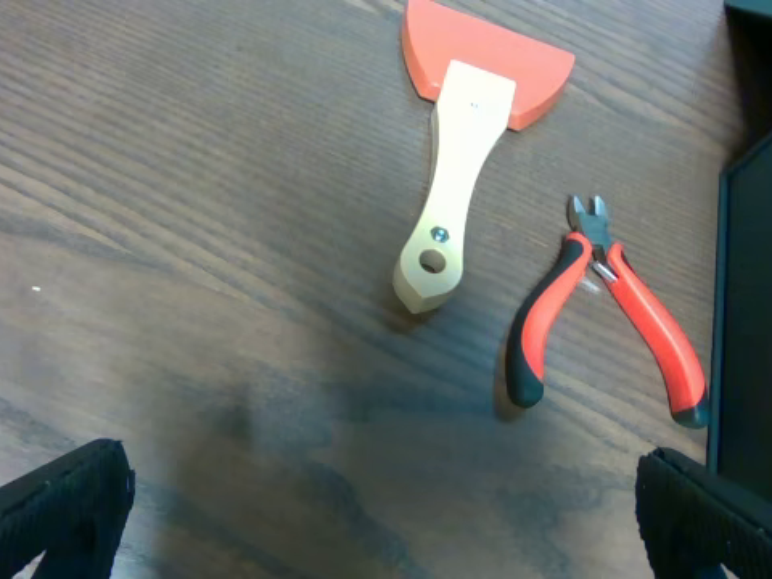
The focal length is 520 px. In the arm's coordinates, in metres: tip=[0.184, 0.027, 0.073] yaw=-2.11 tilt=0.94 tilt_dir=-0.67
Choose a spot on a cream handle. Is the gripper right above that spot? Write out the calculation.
Cream handle: at (476, 94)
Where the gripper would land: (334, 512)
Error right in the image ≈ 0.053 m
Error up in the image ≈ 0.178 m
Image right, in the arm's axes = (cos(yaw), sin(yaw)) = (cos(-2.11), sin(-2.11)) = (-0.513, -0.858)
Image up, in the arm's axes = (-sin(yaw), cos(yaw)) = (0.858, -0.513)
Move = error right × image right + error up × image up = 0.053 × (-0.513, -0.858) + 0.178 × (0.858, -0.513) = (0.126, -0.137) m
Goal = tip + move = (0.184, 0.027) + (0.126, -0.137) = (0.310, -0.110) m
Length of the move = √(0.126² + (-0.137)²) = 0.186 m
Lined up (within 0.02 m)? 0.186 ≥ 0.02, so no
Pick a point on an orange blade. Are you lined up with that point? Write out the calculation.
Orange blade: at (444, 37)
Where the gripper would land: (334, 512)
Error right in the image ≈ 0.041 m
Error up in the image ≈ 0.222 m
Image right, in the arm's axes = (cos(yaw), sin(yaw)) = (cos(-2.11), sin(-2.11)) = (-0.513, -0.858)
Image up, in the arm's axes = (-sin(yaw), cos(yaw)) = (0.858, -0.513)
Move = error right × image right + error up × image up = 0.041 × (-0.513, -0.858) + 0.222 × (0.858, -0.513) = (0.169, -0.149) m
Goal = tip + move = (0.184, 0.027) + (0.169, -0.149) = (0.353, -0.122) m
Length of the move = √(0.169² + (-0.149)²) = 0.225 m
Lined up (within 0.02 m)? 0.225 ≥ 0.02, so no
